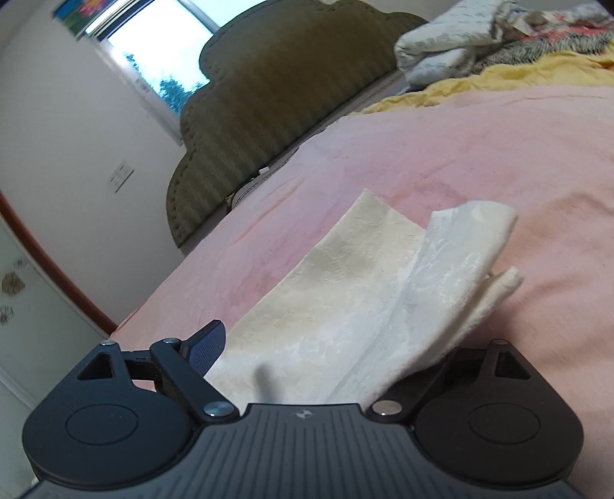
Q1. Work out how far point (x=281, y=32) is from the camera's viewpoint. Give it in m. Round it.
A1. 1.19 m.

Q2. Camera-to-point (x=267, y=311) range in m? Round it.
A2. 0.20 m.

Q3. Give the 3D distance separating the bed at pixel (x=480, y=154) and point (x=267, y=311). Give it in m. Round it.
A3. 0.20 m.

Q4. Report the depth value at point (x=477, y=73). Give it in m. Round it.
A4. 0.46 m.

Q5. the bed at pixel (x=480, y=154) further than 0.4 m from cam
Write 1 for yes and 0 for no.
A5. 0

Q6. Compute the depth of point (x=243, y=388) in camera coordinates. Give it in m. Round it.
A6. 0.17 m.

